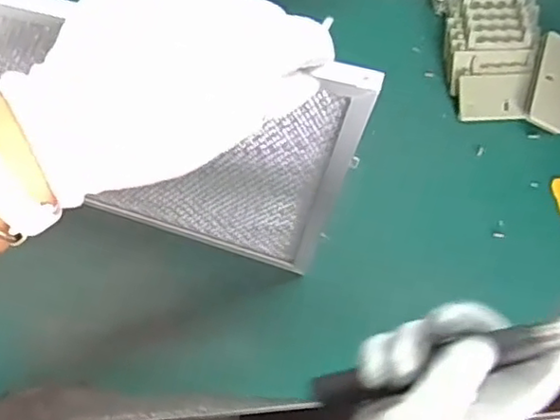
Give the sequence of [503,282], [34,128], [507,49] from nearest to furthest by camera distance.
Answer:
[34,128] → [503,282] → [507,49]

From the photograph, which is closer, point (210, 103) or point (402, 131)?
point (210, 103)

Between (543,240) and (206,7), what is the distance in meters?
0.396

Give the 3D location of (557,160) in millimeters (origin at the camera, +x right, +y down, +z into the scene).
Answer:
(248, -42, 603)

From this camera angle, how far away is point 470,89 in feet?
2.015

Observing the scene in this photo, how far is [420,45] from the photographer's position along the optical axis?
25.78 inches

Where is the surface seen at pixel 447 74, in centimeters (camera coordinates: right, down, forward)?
(15.5, -12.5, 62.5)

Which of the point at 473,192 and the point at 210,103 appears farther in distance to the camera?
the point at 473,192

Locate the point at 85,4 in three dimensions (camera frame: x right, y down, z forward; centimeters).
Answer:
(-8.9, -9.3, 28.6)

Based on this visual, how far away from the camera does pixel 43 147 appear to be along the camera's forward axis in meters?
0.281

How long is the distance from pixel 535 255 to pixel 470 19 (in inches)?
9.00

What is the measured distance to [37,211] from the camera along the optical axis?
0.268 meters

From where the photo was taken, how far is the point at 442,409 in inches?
13.09

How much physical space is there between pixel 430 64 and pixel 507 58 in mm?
68

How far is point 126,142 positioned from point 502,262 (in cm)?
38.8

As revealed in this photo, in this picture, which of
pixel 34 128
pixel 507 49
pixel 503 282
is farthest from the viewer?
pixel 507 49

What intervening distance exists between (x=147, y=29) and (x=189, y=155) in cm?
6.0

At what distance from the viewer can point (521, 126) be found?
61.4cm

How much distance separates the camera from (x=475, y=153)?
604 millimetres

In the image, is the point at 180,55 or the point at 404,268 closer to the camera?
the point at 180,55

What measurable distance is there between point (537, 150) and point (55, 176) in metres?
0.467

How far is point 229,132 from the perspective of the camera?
302mm

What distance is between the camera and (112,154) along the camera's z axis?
0.293 m
